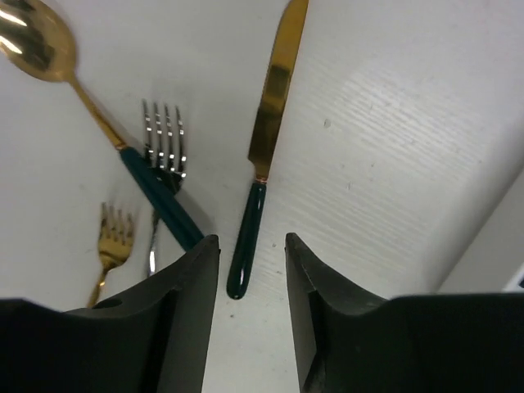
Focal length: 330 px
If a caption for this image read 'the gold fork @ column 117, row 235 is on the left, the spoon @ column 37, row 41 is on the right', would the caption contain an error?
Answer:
Yes
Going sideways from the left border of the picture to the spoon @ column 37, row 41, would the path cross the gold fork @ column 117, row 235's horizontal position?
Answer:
No
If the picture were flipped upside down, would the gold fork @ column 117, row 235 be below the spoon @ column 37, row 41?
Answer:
No
